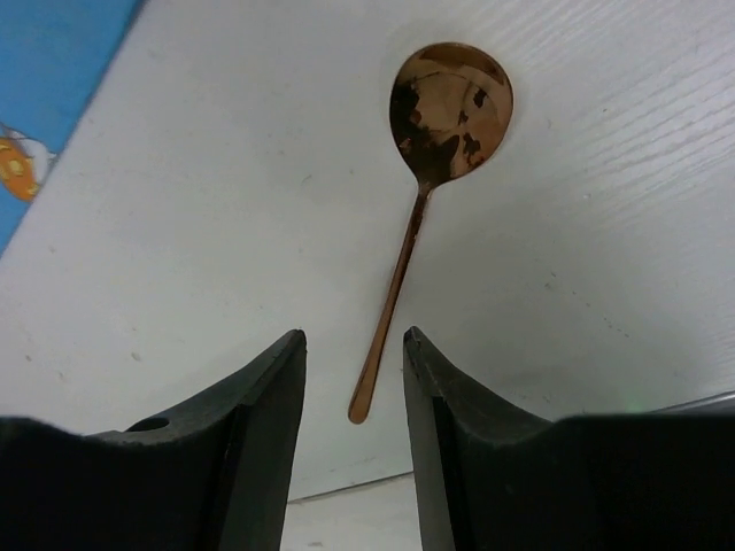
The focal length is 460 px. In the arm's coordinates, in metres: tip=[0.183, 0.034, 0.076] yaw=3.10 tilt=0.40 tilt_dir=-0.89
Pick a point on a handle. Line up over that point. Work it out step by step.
Handle: at (361, 401)
Going straight down, the gripper lands at: (394, 251)
Error right in the picture ≈ -0.019 m
Error up in the picture ≈ -0.102 m
Picture right, in the arm's axes = (cos(yaw), sin(yaw)) = (cos(3.10), sin(3.10)) = (-0.999, 0.042)
Picture up, in the arm's axes = (-sin(yaw), cos(yaw)) = (-0.042, -0.999)
Move = error right · picture right + error up · picture up = -0.019 · (-0.999, 0.042) + (-0.102) · (-0.042, -0.999) = (0.023, 0.101) m
New position = tip + move = (0.183, 0.034) + (0.023, 0.101) = (0.206, 0.135) m
Distance to move = √(0.023² + 0.101²) = 0.104 m
Lined up before moving (within 0.02 m)? 0.104 ≥ 0.02, so no
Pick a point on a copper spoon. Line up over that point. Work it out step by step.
Copper spoon: at (453, 92)
Going straight down, the gripper lands at: (394, 251)
Error right in the picture ≈ 0.020 m
Error up in the picture ≈ 0.066 m
Picture right, in the arm's axes = (cos(yaw), sin(yaw)) = (cos(3.10), sin(3.10)) = (-0.999, 0.042)
Picture up, in the arm's axes = (-sin(yaw), cos(yaw)) = (-0.042, -0.999)
Move = error right · picture right + error up · picture up = 0.020 · (-0.999, 0.042) + 0.066 · (-0.042, -0.999) = (-0.023, -0.065) m
New position = tip + move = (0.183, 0.034) + (-0.023, -0.065) = (0.160, -0.031) m
Distance to move = √((-0.023)² + (-0.065)²) = 0.069 m
Lined up before moving (within 0.02 m)? 0.069 ≥ 0.02, so no
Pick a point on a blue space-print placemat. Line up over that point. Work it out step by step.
Blue space-print placemat: at (60, 45)
Going straight down, the gripper lands at: (394, 251)
Error right in the picture ≈ -0.133 m
Error up in the picture ≈ 0.080 m
Picture right, in the arm's axes = (cos(yaw), sin(yaw)) = (cos(3.10), sin(3.10)) = (-0.999, 0.042)
Picture up, in the arm's axes = (-sin(yaw), cos(yaw)) = (-0.042, -0.999)
Move = error right · picture right + error up · picture up = -0.133 · (-0.999, 0.042) + 0.080 · (-0.042, -0.999) = (0.130, -0.086) m
New position = tip + move = (0.183, 0.034) + (0.130, -0.086) = (0.313, -0.052) m
Distance to move = √(0.130² + (-0.086)²) = 0.156 m
Lined up before moving (within 0.02 m)? 0.156 ≥ 0.02, so no
